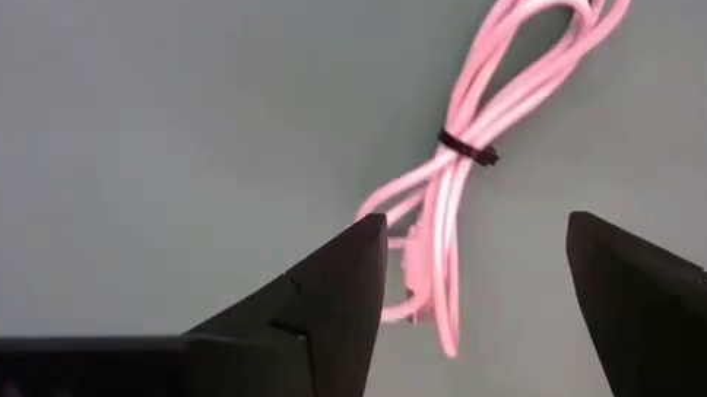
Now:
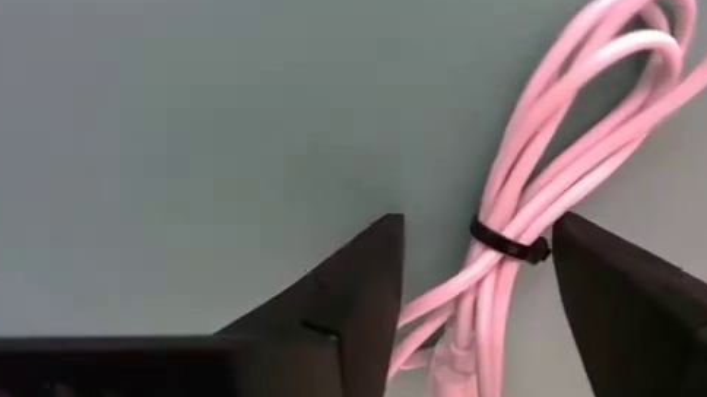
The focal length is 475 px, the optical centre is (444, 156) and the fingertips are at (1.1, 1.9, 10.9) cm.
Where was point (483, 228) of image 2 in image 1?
[445, 133]
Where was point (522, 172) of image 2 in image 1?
[475, 93]
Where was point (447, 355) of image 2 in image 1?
[415, 229]
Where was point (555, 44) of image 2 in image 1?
out of view
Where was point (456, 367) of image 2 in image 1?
[419, 236]
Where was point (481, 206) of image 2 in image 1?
[447, 111]
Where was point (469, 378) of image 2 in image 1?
[428, 242]
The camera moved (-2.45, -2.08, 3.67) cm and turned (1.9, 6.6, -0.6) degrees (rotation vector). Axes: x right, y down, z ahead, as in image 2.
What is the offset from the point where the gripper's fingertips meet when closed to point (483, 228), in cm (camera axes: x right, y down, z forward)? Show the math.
Match in image 1: (445, 133)
Lens distortion: small
With the camera's turn undone = (445, 133) rotated by (-1.9, -6.6, 0.6) degrees = (390, 148)
Shift in x = 390 - 483 = -93 px
Pixels from centre = 390 - 444 = -54 px
Depth = (focal length · move right - pixels from centre · move ahead) / shift = (475 · (-2.45) - (-54) · 3.67) / (-93) = (-1163.75 - (-198.18)) / (-93) = -965.57 / (-93) = 10.4 cm
Right of the camera = (x - centre x) · depth / focal length = (483 - 444) · 10.4 / 475 = 0.9 cm
Down from the camera = (y - centre y) · depth / focal length = (228 - 156) · 10.4 / 475 = 1.6 cm
From the fingertips = (right, down, depth) - fingertips = (0.9, 1.6, 10.4) - (1.1, 1.9, 10.9) = (-0.2, -0.3, -0.5) cm
Would closing now pinch that exact spot? yes
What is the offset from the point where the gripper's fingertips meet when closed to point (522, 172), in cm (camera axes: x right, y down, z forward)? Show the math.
Match in image 1: (475, 93)
Lens distortion: small
With the camera's turn undone = (475, 93) rotated by (-1.9, -6.6, 0.6) degrees = (421, 109)
Shift in x = 421 - 522 = -101 px
Pixels from centre = 421 - 444 = -23 px
Depth = (focal length · move right - pixels from centre · move ahead) / shift = (475 · (-2.45) - (-23) · 3.67) / (-101) = (-1163.75 - (-84.41)) / (-101) = -1079.34 / (-101) = 10.7 cm
Right of the camera = (x - centre x) · depth / focal length = (522 - 444) · 10.7 / 475 = 1.8 cm
Down from the camera = (y - centre y) · depth / focal length = (172 - 156) · 10.7 / 475 = 0.4 cm
From the fingertips = (right, down, depth) - fingertips = (1.8, 0.4, 10.7) - (1.1, 1.9, 10.9) = (0.7, -1.5, -0.2) cm
Would closing now pinch that exact spot? maybe
